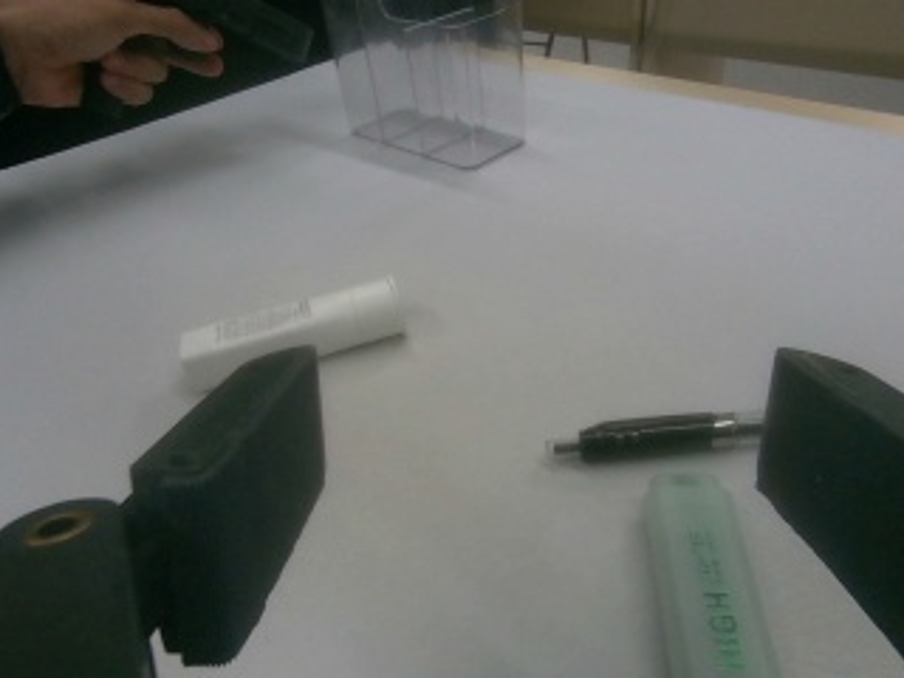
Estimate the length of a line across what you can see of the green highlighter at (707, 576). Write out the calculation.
Physical size: about 2.5 cm
Edges: (654, 586), (751, 569)
Size in the image = sqrt((751 - 654)^2 + (586 - 569)^2) = 98 px
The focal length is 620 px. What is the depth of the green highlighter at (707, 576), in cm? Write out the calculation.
Depth = focal length * physical size / size in the image = 620 * 2.5 / 98 = 15.8 cm
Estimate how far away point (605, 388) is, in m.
0.23
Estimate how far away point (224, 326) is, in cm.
24.8
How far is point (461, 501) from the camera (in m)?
0.20
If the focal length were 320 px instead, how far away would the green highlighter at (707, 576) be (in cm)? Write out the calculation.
Depth = focal length * physical size / size in the image = 320 * 2.5 / 98 = 8.2 cm
